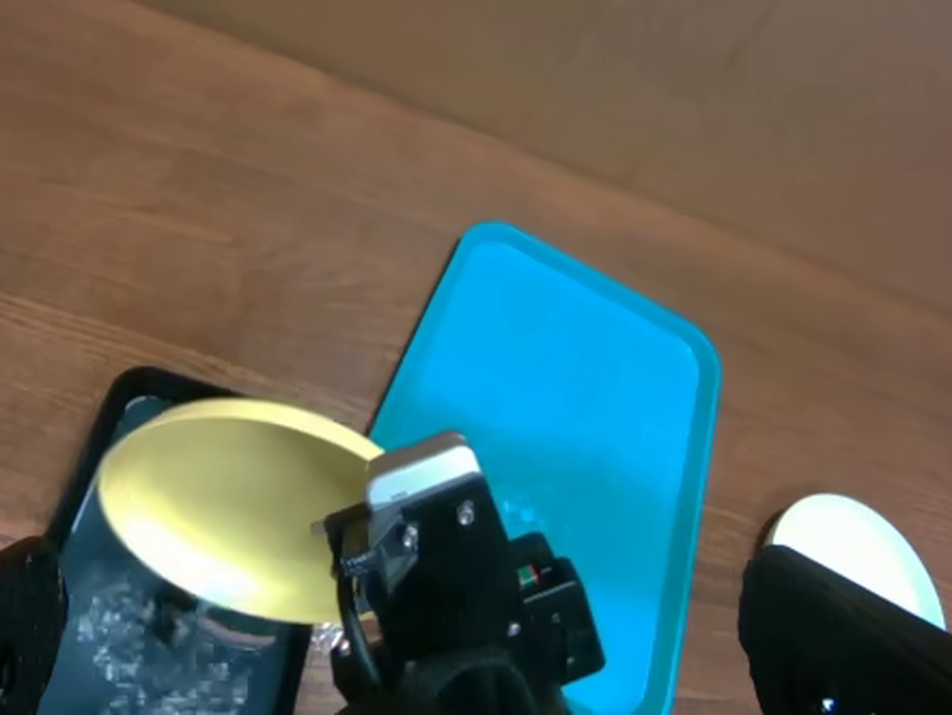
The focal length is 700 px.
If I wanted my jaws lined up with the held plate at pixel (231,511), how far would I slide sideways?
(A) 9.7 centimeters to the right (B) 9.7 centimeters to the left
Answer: B
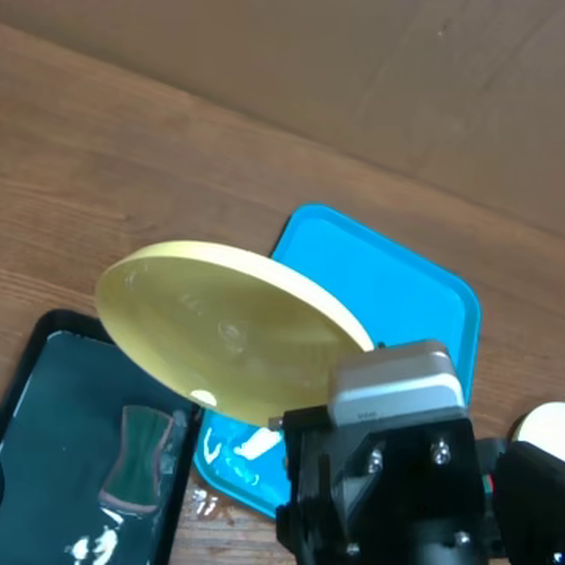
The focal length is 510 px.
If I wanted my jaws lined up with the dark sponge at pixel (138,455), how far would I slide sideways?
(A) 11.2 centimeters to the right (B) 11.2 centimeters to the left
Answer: B
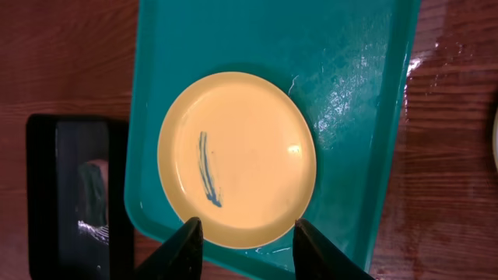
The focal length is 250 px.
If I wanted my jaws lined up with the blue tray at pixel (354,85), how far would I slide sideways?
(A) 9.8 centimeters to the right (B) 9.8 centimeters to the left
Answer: A
